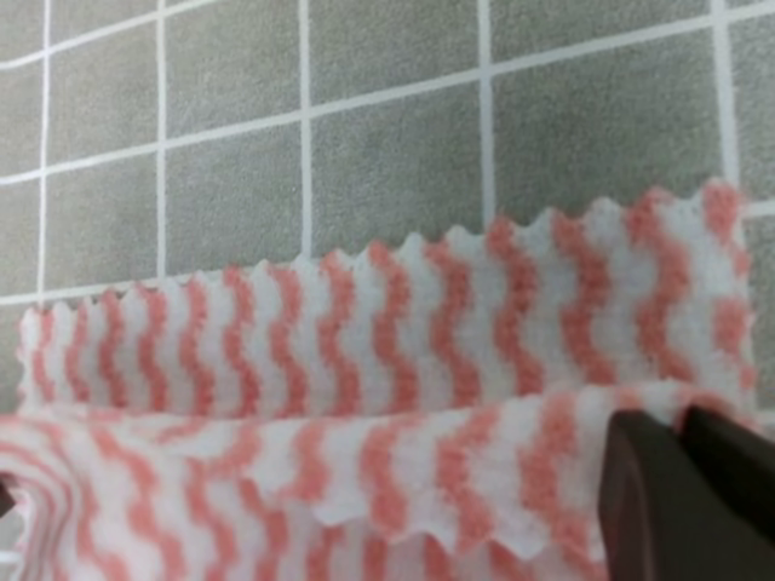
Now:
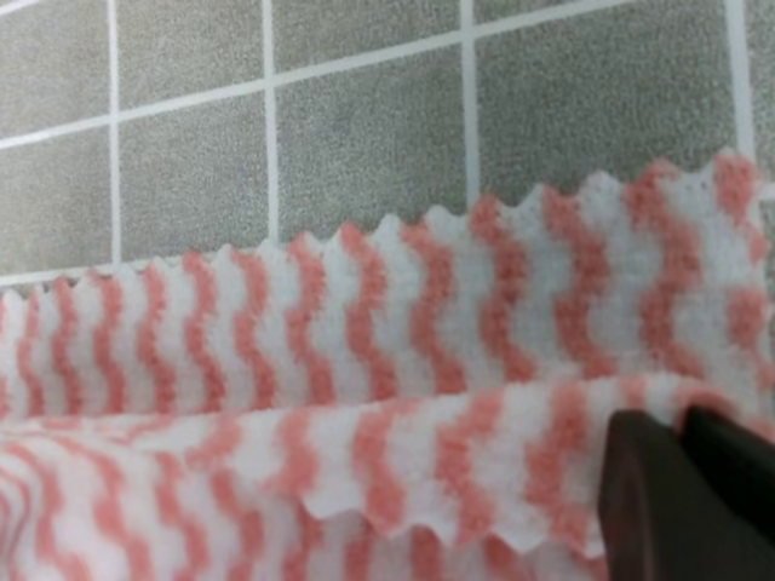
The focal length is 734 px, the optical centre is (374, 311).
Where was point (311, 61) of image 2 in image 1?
[344, 95]
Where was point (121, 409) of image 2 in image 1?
[163, 410]
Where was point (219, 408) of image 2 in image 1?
[254, 410]
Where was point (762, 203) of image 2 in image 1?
[744, 221]
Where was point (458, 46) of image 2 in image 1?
[476, 82]
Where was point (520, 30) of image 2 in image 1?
[532, 69]
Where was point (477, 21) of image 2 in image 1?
[494, 60]
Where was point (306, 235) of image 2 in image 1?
[337, 251]
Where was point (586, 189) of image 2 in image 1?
[591, 212]
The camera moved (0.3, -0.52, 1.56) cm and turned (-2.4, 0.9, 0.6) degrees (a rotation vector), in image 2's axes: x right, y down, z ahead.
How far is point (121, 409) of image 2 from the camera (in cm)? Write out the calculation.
Same point in image 1: (163, 410)
Lens distortion: small
Without the rotation = (163, 410) rotated by (2.4, -0.9, -0.6) degrees = (152, 381)
Parallax in x = 152 - 121 = 31 px
Pixels from centre = 152 - 374 = -222 px
Depth = (focal length · move right - pixels from centre · move ahead) / parallax = (734 · 0.3 - (-222) · 1.56) / 31 = (220.2 - (-346.32)) / 31 = 566.52 / 31 = 18.3 cm
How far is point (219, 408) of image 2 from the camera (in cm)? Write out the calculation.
Same point in image 1: (254, 410)
Lens distortion: small
Without the rotation = (254, 410) rotated by (2.4, -0.9, -0.6) degrees = (244, 380)
Parallax in y = 380 - 408 = -28 px
Pixels from centre = 380 - 311 = 69 px
Depth = (focal length · move down - pixels from centre · move ahead) / parallax = (734 · (-0.52) - 69 · 1.56) / (-28) = (-381.68 - 107.64) / (-28) = -489.32 / (-28) = 17.5 cm
